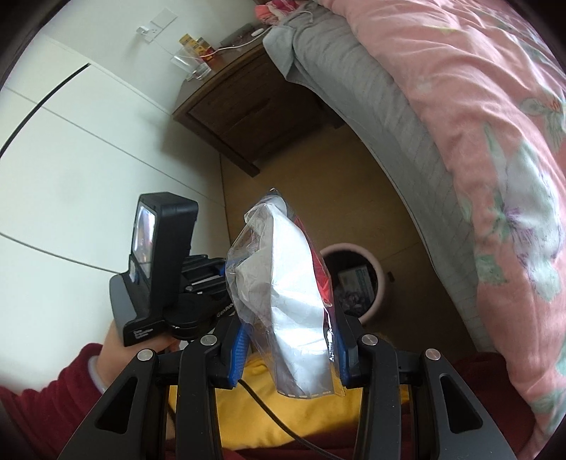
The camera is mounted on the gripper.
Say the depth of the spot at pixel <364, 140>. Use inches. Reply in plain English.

The camera is separated from the spot at pixel <364, 140> by 18.5 in.

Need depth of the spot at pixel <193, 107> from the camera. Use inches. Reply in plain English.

Seen from the camera, the spot at pixel <193, 107> lies at a depth of 22.3 in.

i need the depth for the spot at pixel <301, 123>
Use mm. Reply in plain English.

The camera is separated from the spot at pixel <301, 123> by 763 mm.

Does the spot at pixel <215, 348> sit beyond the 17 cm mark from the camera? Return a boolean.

False

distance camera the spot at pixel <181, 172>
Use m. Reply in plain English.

Measured from the camera, the spot at pixel <181, 172> is 0.800 m away.

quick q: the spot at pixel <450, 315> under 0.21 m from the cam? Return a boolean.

False

